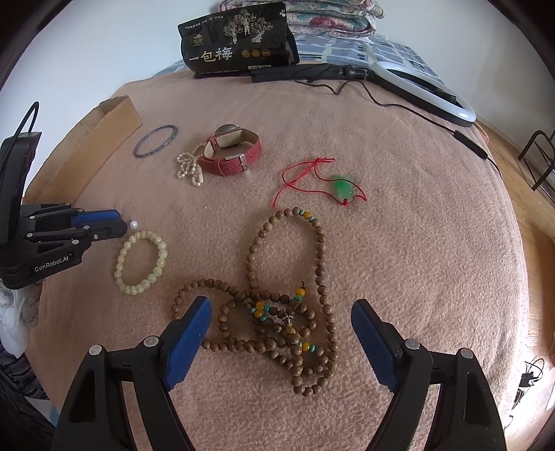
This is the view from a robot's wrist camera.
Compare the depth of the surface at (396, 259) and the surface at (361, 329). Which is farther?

surface at (396, 259)

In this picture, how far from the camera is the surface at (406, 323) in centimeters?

12.5

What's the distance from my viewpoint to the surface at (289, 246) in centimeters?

15.6

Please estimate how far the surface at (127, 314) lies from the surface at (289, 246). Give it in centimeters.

14.8

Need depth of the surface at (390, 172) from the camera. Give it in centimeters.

18.5

